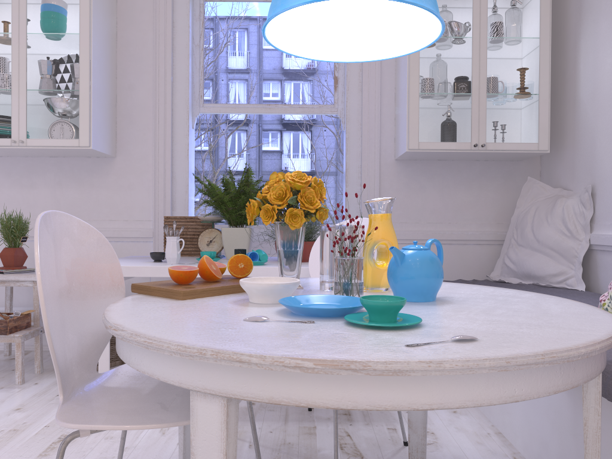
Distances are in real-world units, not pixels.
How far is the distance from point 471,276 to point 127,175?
2.31 metres

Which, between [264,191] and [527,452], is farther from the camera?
[527,452]

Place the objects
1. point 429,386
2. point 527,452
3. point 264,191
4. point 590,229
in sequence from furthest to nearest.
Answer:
point 590,229 > point 527,452 > point 264,191 > point 429,386

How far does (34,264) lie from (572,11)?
3.61 metres

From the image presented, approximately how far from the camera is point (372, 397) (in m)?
0.75

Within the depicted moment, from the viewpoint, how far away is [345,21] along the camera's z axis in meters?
1.90

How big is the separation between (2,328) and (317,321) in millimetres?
2236

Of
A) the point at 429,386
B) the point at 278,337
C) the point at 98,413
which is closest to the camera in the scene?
the point at 429,386

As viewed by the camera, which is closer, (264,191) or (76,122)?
(264,191)

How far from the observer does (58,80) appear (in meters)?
3.01

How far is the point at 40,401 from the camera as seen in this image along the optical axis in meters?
2.40

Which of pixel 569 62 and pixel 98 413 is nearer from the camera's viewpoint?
pixel 98 413

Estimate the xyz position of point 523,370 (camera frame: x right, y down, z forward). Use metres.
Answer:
(0.33, 0.21, 0.80)

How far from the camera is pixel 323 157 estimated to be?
6.76 meters

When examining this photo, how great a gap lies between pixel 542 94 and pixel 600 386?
7.94 ft

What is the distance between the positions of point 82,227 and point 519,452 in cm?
166

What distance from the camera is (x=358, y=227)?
152 cm

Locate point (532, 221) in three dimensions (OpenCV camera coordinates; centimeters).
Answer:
(132, -5, 310)

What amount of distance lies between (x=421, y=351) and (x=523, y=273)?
8.03 ft

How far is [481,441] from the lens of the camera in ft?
6.56

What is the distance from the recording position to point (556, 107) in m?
3.21

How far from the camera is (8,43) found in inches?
118

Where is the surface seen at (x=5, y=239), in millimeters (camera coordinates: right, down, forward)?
(-1642, 54, 2899)
